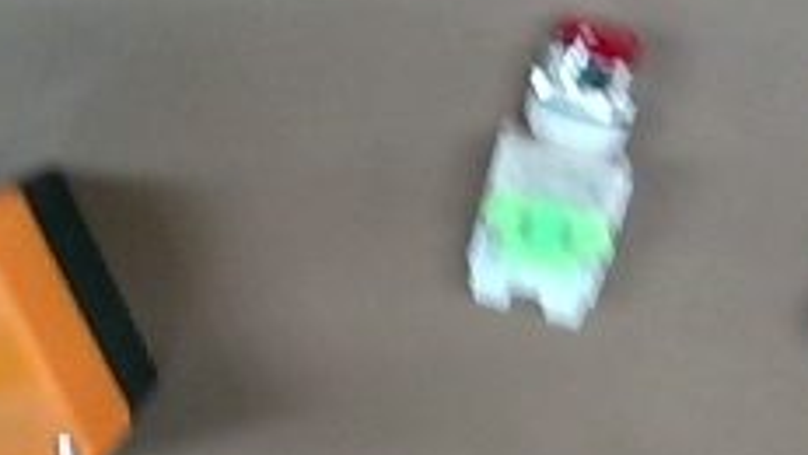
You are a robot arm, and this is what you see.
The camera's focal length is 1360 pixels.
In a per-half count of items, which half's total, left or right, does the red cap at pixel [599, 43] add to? right
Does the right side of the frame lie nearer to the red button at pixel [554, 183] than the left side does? yes
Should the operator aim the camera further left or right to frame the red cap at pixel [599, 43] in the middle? right
